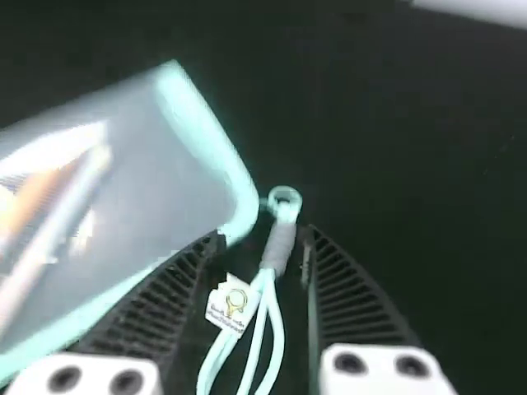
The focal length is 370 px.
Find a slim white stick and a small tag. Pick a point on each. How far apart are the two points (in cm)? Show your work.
Slim white stick: pixel (15, 288), depth ~ 21.7 cm
Small tag: pixel (233, 304), depth ~ 22.4 cm
Gap across the image ~ 12.6 cm
Depth gap = 22.4 - 21.7 = 0.7 cm
Distance = sqrt(gap across the image**2 + depth gap**2) = sqrt(12.6**2 + 0.7**2) = 12.6 cm
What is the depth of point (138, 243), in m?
0.237
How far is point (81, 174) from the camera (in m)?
0.248
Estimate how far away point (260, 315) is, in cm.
22.2
